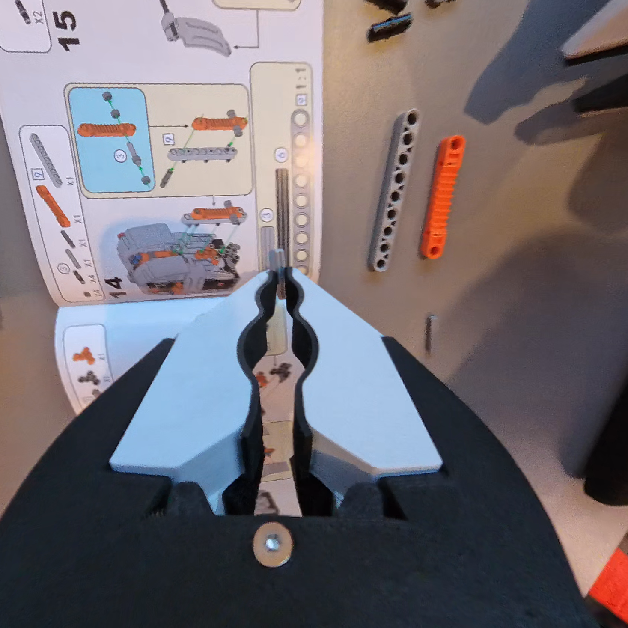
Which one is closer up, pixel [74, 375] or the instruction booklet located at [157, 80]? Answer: the instruction booklet located at [157, 80]
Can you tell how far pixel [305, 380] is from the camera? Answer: about 3.3 in
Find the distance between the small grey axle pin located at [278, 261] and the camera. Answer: about 5.9 in
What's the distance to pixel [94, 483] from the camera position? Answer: about 2.3 in
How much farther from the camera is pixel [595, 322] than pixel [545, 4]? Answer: about 3.0 in
